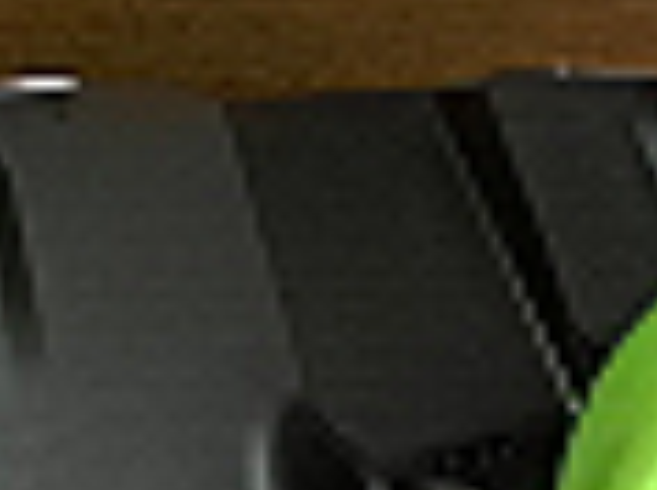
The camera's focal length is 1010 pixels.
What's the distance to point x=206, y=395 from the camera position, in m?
That's 0.495 metres.

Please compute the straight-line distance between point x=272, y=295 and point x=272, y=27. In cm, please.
Best guess: 27.9 centimetres.

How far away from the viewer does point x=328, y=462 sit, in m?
The depth is 0.485 metres.

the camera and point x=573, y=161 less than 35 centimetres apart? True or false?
false

